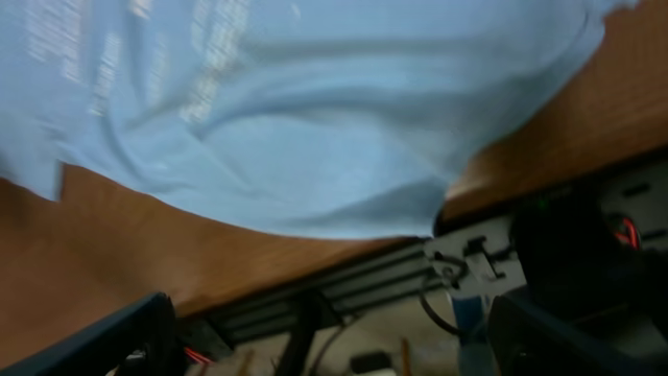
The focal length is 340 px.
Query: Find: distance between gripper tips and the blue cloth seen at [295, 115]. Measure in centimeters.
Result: roughly 23.8 cm
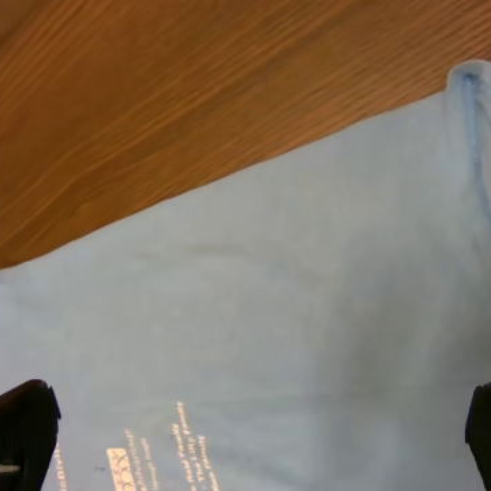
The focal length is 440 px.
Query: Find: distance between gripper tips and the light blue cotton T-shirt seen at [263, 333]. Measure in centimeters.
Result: roughly 17.6 cm
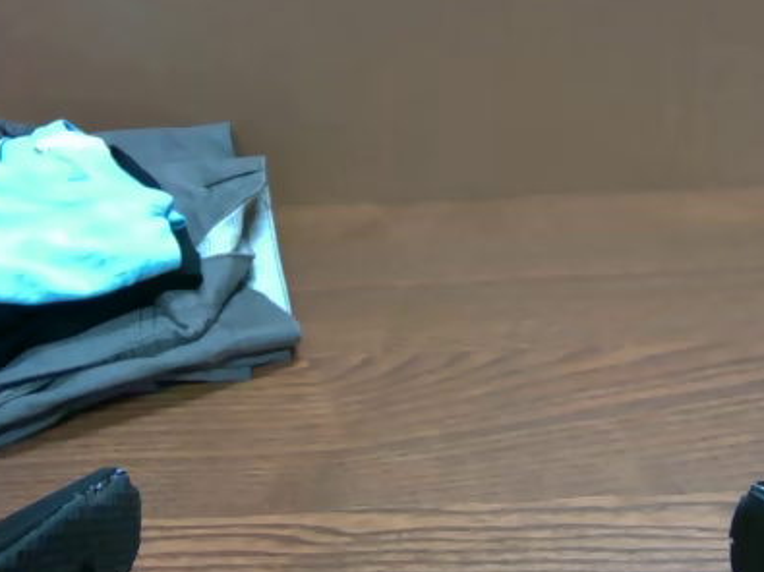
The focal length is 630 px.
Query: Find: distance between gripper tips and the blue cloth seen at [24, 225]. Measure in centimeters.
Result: roughly 36.6 cm
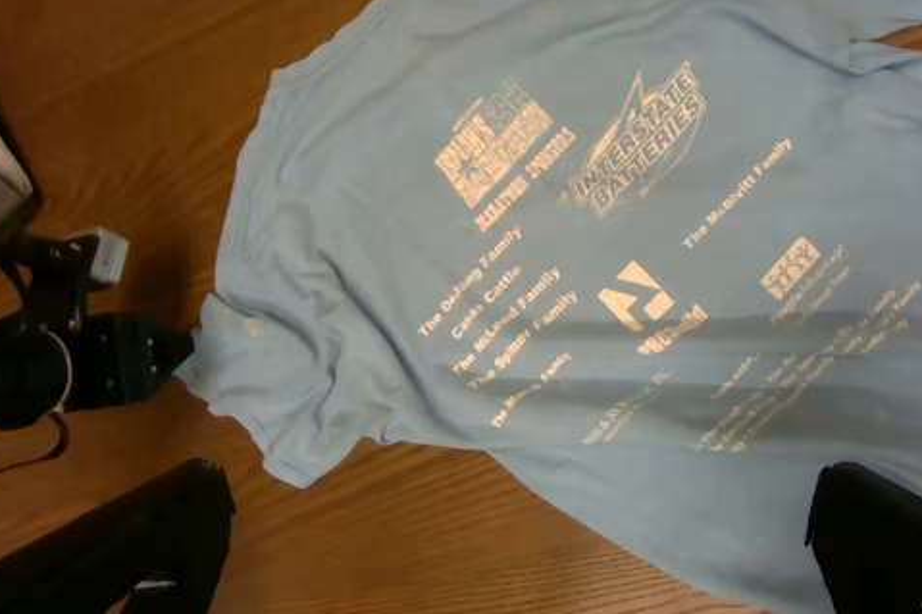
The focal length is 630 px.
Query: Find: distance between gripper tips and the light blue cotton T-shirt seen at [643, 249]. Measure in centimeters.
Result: roughly 35.4 cm
